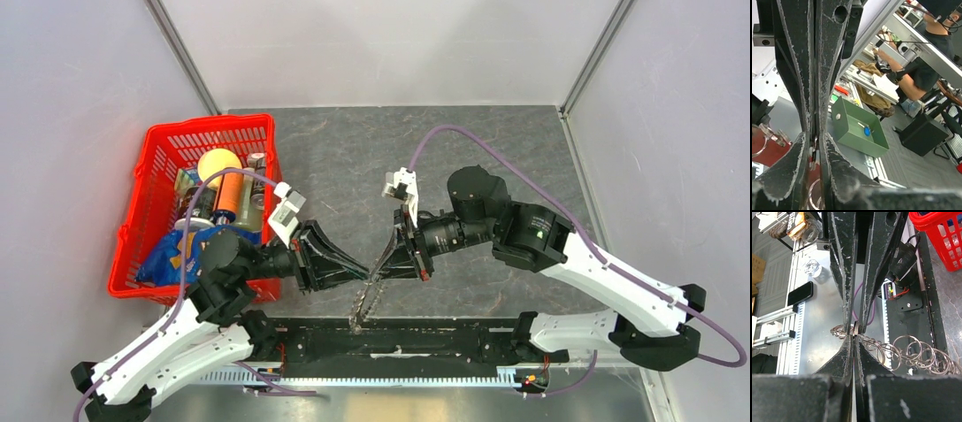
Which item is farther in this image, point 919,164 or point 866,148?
point 919,164

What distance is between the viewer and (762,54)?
2.547ft

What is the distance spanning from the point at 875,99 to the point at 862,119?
618 mm

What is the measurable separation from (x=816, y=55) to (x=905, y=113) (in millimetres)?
4238

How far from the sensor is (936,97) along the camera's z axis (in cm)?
404.8

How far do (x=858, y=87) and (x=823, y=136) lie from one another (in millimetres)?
1434

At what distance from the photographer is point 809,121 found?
0.496ft

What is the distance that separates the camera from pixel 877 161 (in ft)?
3.120

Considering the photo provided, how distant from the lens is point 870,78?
154.0 centimetres

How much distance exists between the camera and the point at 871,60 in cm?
179.5

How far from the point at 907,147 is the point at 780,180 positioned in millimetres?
3424

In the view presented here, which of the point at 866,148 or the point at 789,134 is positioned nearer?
the point at 789,134

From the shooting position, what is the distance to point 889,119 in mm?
3709

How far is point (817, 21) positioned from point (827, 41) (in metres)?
0.012

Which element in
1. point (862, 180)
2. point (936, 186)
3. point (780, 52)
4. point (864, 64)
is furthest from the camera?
point (936, 186)

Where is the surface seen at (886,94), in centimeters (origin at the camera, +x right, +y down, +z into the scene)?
(16.2, -5.8, 150.2)

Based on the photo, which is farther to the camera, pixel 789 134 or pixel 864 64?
pixel 864 64

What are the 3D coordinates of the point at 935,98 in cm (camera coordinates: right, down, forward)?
(116.9, -10.0, 412.9)

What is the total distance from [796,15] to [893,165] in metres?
2.750

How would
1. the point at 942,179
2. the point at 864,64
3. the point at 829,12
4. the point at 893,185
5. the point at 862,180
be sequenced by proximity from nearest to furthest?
the point at 862,180, the point at 829,12, the point at 893,185, the point at 864,64, the point at 942,179

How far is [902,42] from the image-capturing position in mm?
989

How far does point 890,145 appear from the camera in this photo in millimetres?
3077

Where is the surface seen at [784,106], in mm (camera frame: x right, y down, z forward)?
(-237, 6, 815)
